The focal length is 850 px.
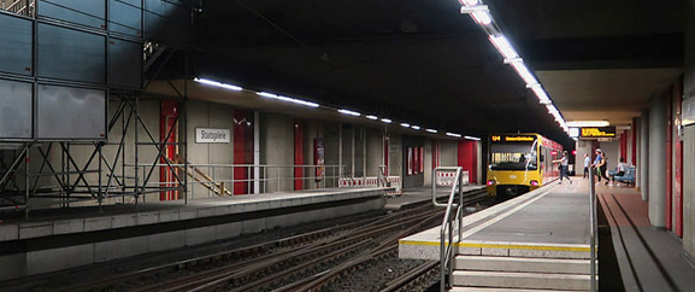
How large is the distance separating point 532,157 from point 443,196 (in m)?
5.91

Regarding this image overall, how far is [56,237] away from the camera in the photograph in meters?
14.4

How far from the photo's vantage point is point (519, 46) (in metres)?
16.5

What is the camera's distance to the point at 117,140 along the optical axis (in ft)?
71.3

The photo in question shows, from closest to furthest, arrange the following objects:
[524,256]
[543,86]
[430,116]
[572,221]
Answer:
[524,256] < [572,221] < [543,86] < [430,116]

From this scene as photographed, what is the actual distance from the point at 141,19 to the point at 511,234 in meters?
10.3

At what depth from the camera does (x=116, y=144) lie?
20390 millimetres

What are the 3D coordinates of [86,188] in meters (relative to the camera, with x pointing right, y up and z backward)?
(-5.93, -0.98, -18.88)

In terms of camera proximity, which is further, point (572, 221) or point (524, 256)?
point (572, 221)

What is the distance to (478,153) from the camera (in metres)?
67.3

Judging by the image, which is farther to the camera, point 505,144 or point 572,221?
point 505,144

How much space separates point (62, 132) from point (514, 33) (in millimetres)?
9071

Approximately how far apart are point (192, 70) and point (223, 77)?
3.77 feet

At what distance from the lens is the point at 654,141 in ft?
78.2

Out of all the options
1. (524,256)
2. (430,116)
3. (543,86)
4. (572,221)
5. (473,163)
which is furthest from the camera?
(473,163)

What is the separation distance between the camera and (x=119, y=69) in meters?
17.3

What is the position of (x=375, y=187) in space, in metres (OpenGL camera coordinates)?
(1.06, -1.65, -34.68)

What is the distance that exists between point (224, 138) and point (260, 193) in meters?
3.00

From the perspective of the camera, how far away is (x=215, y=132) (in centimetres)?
2663

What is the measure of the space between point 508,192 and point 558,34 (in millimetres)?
21441

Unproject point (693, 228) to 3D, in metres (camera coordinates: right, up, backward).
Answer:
(5.27, -1.25, -13.83)

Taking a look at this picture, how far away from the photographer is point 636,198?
35114 mm
